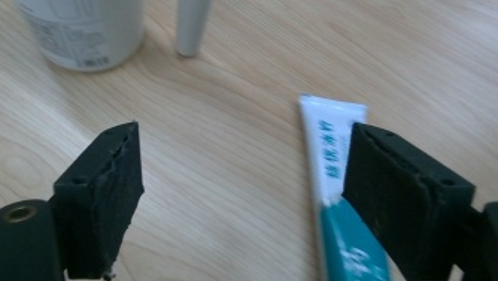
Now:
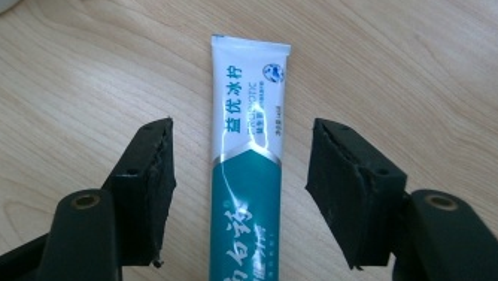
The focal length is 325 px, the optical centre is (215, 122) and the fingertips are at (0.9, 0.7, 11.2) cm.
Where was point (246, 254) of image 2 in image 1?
out of view
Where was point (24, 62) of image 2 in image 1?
[133, 110]
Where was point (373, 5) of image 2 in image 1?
[422, 77]
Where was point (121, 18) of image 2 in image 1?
[216, 77]
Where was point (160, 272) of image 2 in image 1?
out of view
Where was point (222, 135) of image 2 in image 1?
[324, 181]
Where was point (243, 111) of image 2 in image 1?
[340, 159]
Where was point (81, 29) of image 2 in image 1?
[182, 84]
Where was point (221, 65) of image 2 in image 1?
[313, 119]
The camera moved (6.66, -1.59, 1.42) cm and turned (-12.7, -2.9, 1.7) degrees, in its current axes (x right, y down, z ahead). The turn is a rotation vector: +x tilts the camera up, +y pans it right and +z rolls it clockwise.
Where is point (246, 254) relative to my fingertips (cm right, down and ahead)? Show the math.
In image 1: out of view, so can't triangulate
Depth ≈ 14.6 cm
Right of the camera = (x − centre x) × depth ÷ focal length = (246 − 215) × 14.6 ÷ 325 = 1.4 cm
Down from the camera = (y − centre y) × depth ÷ focal length = (254 − 122) × 14.6 ÷ 325 = 5.9 cm
From the fingertips = (right, down, depth) − fingertips = (1.4, 5.9, 14.6) − (0.9, 0.7, 11.2) = (0.5, 5.2, 3.4) cm
Between the fingers? no
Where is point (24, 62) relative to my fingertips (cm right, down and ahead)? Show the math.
In image 1: (133, 110)
Lens distortion: small
Corrected for the turn = (133, 110) rotated by (12.7, 2.9, -1.7) degrees = (147, 39)
Shift in x = 147 − 24 = 123 px
Pixels from centre = 147 − 215 = -68 px
Depth = (focal length × move right − pixels from centre × move ahead) ÷ shift = (325 × 6.66 − (-68) × 1.42) ÷ 123 = (2164.5 − (-96.56)) ÷ 123 = 2261.06 ÷ 123 = 18.4 cm
Right of the camera = (x − centre x) × depth ÷ focal length = (24 − 215) × 18.4 ÷ 325 = -10.8 cm
Down from the camera = (y − centre y) × depth ÷ focal length = (62 − 122) × 18.4 ÷ 325 = -3.4 cm
From the fingertips = (right, down, depth) − fingertips = (-10.8, -3.4, 18.4) − (0.9, 0.7, 11.2) = (-11.7, -4.1, 7.2) cm
Between the fingers? no
